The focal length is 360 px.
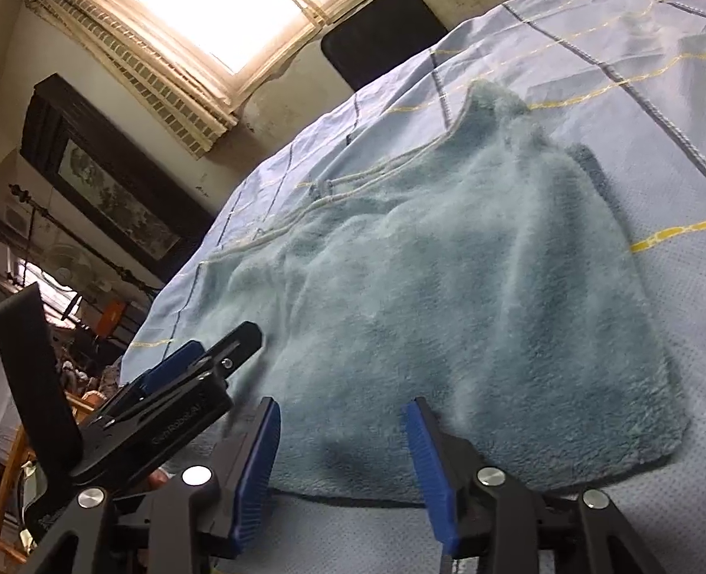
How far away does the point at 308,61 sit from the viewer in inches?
47.48

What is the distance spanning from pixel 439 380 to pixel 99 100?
2.009 meters

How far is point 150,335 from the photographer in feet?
1.737

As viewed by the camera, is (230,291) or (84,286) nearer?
(230,291)

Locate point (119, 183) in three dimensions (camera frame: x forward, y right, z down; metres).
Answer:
(1.511, -1.165, -0.548)

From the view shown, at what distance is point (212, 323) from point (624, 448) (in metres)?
0.303

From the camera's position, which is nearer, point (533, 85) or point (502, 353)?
point (502, 353)

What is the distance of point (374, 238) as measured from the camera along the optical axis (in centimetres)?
19.2

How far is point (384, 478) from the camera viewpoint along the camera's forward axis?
0.126 m

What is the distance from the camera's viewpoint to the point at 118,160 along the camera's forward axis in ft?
4.718

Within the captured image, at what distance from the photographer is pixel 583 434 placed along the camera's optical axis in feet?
0.274

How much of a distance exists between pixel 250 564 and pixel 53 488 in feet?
0.398

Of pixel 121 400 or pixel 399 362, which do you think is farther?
pixel 121 400

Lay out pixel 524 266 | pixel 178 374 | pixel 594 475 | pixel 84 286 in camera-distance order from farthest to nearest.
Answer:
pixel 84 286, pixel 178 374, pixel 524 266, pixel 594 475

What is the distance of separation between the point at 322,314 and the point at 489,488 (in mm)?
124

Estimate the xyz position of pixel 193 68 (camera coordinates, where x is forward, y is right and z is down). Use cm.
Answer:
(126.7, -67.8, -96.9)

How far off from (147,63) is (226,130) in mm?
470

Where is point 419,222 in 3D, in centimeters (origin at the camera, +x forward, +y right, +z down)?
(16.8, 3.1, -3.0)

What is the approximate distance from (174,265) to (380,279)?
79.86 inches

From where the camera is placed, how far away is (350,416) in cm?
13.9

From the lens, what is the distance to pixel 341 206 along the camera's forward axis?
9.62 inches

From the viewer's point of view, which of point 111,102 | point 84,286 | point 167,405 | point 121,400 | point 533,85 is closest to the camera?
point 167,405

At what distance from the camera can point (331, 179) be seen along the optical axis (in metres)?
0.382
